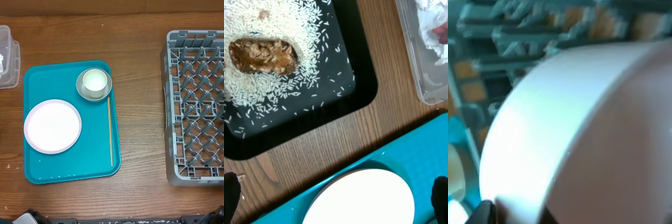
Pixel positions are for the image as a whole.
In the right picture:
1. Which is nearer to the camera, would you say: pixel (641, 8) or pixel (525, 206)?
pixel (525, 206)
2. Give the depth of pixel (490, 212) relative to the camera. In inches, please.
3.2
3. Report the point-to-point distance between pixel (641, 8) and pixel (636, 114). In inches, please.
3.3
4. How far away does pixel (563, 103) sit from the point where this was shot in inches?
3.2
